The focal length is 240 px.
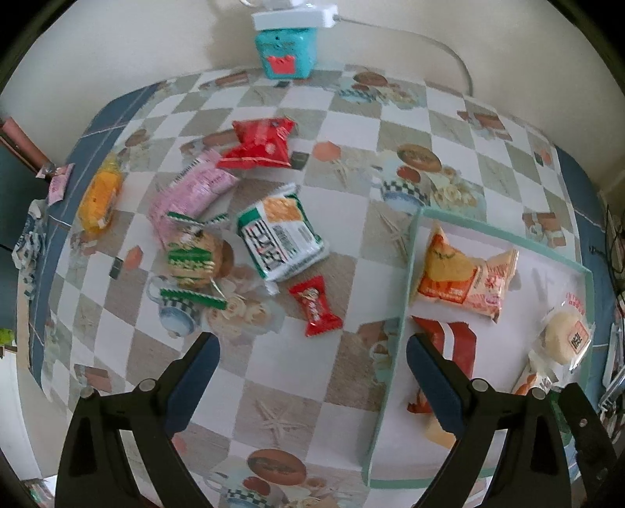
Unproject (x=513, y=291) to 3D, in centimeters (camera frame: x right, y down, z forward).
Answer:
(20.4, 2.3, 17.8)

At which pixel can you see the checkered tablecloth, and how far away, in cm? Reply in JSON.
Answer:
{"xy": [274, 410], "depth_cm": 16.9}

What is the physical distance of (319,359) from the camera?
0.179 metres

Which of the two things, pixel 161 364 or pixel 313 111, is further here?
pixel 313 111

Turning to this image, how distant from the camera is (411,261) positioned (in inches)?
6.53

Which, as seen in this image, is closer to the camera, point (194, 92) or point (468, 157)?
point (468, 157)

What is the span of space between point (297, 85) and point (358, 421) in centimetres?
41.0

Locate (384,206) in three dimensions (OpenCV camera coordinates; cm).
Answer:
(6.8, -5.7, 21.1)

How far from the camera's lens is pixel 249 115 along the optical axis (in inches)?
10.26

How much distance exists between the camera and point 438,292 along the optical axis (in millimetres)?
159

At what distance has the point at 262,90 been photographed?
0.909 feet

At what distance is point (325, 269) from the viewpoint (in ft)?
0.652

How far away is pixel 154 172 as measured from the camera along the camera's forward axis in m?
0.247

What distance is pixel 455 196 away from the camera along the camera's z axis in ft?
0.691

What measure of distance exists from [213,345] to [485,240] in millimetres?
238

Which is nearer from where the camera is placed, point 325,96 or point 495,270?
point 495,270

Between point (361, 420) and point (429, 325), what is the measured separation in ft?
0.305

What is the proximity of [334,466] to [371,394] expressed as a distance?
2.97 inches
